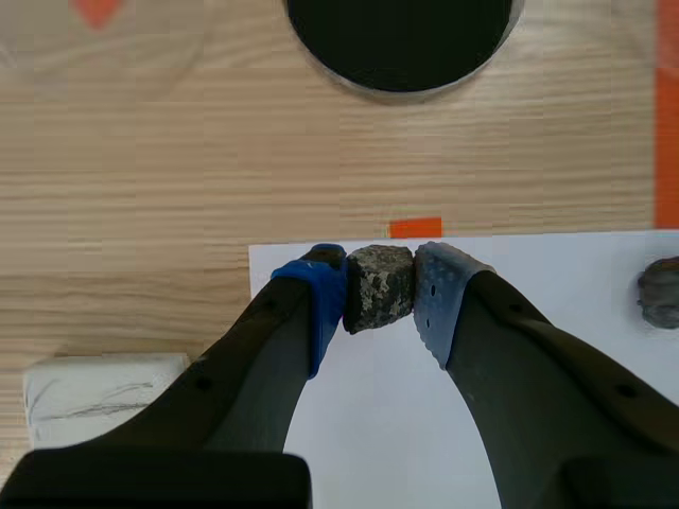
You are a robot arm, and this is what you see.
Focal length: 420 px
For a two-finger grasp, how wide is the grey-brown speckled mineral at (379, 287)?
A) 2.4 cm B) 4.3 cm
A) 2.4 cm
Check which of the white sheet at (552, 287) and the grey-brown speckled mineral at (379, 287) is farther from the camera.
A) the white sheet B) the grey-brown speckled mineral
A) the white sheet
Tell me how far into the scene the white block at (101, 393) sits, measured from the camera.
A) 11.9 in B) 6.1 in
B) 6.1 in
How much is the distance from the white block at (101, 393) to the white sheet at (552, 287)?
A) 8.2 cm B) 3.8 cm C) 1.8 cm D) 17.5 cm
D) 17.5 cm
